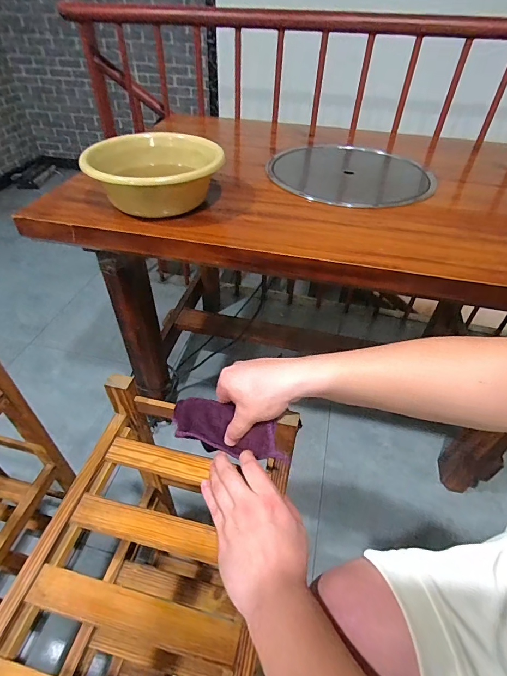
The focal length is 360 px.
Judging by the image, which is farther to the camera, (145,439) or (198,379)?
(198,379)

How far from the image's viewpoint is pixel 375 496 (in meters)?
1.11

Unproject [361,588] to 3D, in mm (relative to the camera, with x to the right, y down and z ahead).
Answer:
(101, 234, 339)

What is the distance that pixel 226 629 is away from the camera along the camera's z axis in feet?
1.17

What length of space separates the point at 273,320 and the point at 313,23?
43.00 inches

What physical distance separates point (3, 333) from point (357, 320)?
160.7 cm

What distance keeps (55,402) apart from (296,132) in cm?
123.9

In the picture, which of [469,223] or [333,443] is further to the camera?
[333,443]

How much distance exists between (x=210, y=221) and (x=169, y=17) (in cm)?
102.8

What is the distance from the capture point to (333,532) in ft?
3.32

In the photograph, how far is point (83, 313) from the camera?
1662 mm

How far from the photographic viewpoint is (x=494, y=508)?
3.541 ft

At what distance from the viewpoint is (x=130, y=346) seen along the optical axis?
991 millimetres

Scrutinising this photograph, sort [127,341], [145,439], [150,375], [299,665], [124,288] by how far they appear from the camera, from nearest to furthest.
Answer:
1. [299,665]
2. [145,439]
3. [124,288]
4. [127,341]
5. [150,375]

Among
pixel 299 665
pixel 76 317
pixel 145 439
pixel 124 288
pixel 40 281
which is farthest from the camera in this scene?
pixel 40 281

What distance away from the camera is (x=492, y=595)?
1.051 ft

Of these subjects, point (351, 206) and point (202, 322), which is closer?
point (351, 206)

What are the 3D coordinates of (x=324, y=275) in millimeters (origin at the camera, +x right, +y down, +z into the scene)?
(120, -106, 614)

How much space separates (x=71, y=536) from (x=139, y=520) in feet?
0.26

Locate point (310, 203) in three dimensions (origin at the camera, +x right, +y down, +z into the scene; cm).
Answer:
(11.8, -27.9, 75.5)

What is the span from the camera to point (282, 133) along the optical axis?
1178mm

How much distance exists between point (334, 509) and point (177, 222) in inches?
35.56

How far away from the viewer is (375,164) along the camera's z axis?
3.188ft
